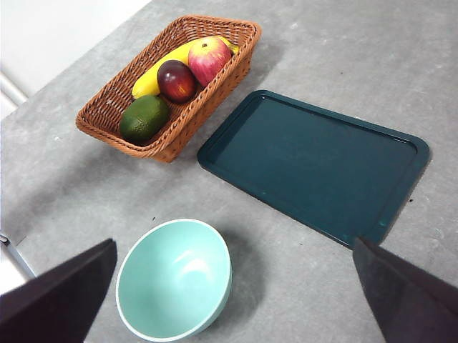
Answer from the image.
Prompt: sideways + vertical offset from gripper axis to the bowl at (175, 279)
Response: left by 6.8cm, down by 17.8cm

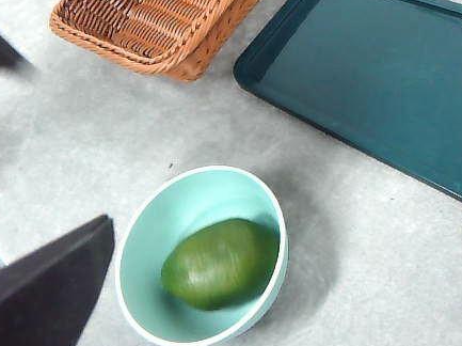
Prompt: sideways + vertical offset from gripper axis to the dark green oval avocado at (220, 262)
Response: left by 4.5cm, down by 12.8cm

